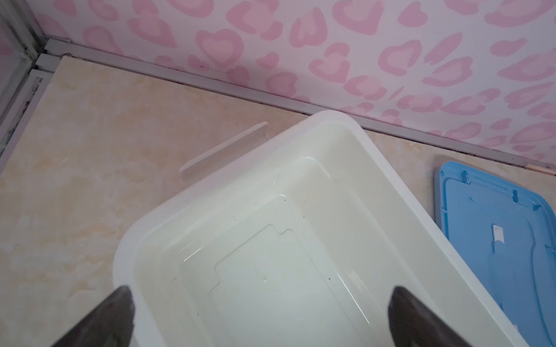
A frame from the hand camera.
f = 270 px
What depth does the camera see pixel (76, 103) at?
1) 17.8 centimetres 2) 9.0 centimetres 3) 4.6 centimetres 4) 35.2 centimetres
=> 4
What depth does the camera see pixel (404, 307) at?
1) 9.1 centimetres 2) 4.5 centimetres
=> 1
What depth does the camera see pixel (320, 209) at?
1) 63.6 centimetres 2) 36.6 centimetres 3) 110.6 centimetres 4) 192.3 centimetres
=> 2
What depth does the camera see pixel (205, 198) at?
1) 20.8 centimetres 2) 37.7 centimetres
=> 1
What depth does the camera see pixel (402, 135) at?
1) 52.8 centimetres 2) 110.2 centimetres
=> 1
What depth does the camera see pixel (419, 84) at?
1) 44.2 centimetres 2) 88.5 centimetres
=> 1
